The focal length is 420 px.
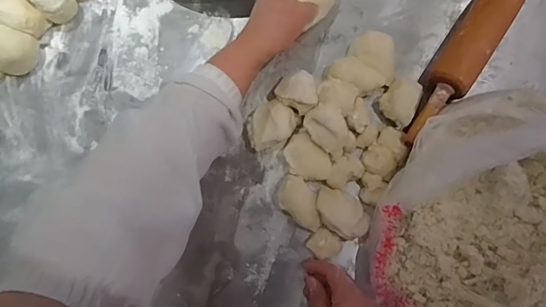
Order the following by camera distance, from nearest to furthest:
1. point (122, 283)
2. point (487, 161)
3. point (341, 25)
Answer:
point (122, 283) → point (487, 161) → point (341, 25)

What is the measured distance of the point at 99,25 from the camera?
0.576 m

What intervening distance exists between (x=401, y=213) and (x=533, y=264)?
0.494ft

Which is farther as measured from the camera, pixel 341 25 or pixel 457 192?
pixel 341 25

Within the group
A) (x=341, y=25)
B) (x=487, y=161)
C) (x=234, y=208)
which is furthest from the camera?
(x=341, y=25)

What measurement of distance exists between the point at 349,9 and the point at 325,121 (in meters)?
0.190

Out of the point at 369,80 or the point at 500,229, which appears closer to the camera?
the point at 500,229

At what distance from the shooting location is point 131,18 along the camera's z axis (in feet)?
1.894

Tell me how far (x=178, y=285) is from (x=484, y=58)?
47.1 cm

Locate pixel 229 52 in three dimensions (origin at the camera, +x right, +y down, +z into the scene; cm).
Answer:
(-4.6, -10.7, 44.1)

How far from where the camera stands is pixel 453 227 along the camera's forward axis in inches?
19.04

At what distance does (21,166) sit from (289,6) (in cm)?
39.2

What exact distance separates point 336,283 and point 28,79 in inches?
18.91

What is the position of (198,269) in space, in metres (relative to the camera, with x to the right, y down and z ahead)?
(-0.093, 0.143, 0.511)

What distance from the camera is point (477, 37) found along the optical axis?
1.715ft

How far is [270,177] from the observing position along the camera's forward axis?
53.3 centimetres

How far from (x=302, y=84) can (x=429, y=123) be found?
6.22 inches

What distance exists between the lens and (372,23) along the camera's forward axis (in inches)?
22.91

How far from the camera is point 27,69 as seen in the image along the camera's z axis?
0.554 m

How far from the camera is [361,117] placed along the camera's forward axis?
52.8 cm

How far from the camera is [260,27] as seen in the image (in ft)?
1.503

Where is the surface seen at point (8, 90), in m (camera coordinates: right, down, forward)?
(-0.356, -0.085, 0.561)

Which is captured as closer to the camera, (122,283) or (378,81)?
(122,283)
